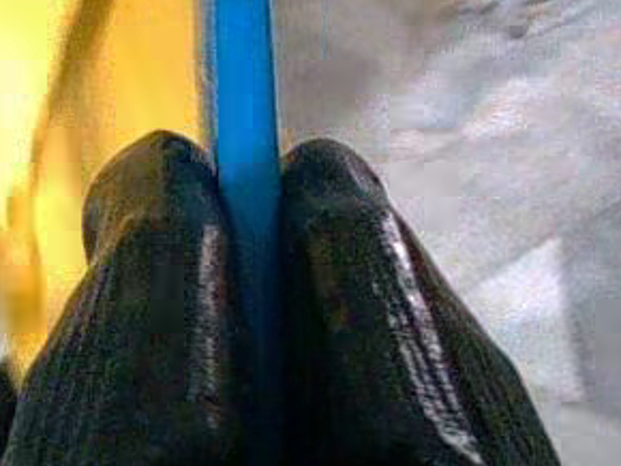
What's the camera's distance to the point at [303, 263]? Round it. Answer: Roughly 8 cm from the viewpoint.
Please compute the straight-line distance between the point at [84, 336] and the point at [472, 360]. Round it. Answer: Just about 3 cm.
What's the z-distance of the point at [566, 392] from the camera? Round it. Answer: That's 86 cm.
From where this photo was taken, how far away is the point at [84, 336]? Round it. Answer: About 6 cm from the camera.
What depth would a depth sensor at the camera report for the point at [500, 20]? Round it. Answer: It's roughly 101 cm from the lens.
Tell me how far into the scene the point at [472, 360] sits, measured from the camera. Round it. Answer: It's 7 cm away.
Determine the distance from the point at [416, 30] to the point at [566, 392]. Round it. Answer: About 42 cm.
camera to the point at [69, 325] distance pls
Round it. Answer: Approximately 7 cm.
